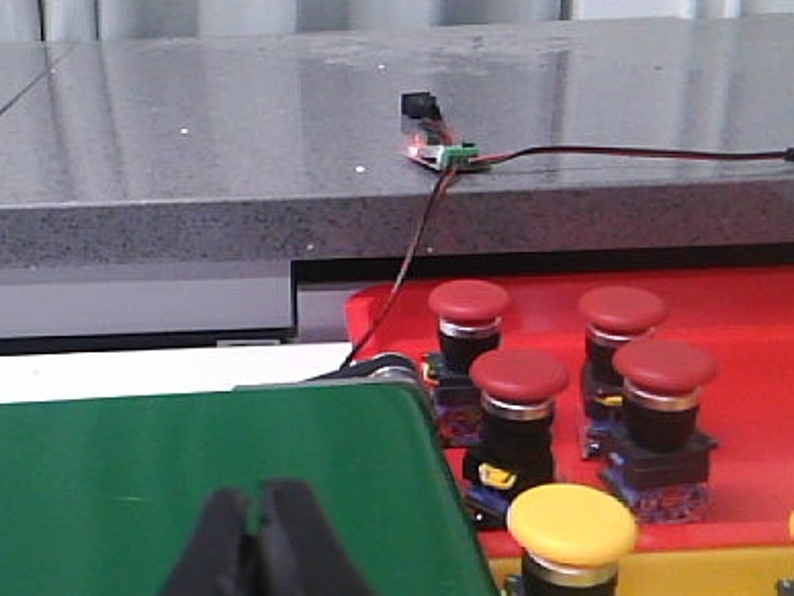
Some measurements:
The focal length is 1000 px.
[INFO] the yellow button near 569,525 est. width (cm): 3.8
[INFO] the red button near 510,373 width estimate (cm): 3.6
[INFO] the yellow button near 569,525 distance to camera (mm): 308
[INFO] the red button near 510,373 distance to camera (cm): 39.8
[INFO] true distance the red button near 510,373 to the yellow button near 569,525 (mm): 98
